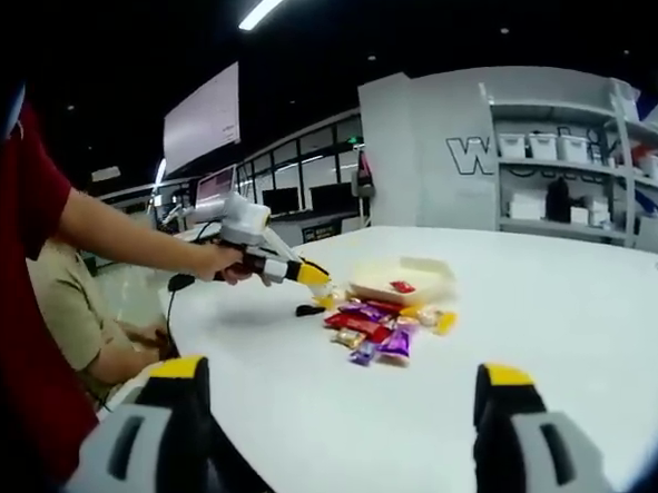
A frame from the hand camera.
(1) Which one is deeper in the image, the spot at pixel [316, 153] or the spot at pixel [306, 331]?
Solution: The spot at pixel [316, 153].
(2) i need the depth for the spot at pixel [379, 446]
Solution: 12.8 cm.
(3) Work out how far the spot at pixel [432, 74] is from the camera's viewpoint.
Solution: 209.5 cm.
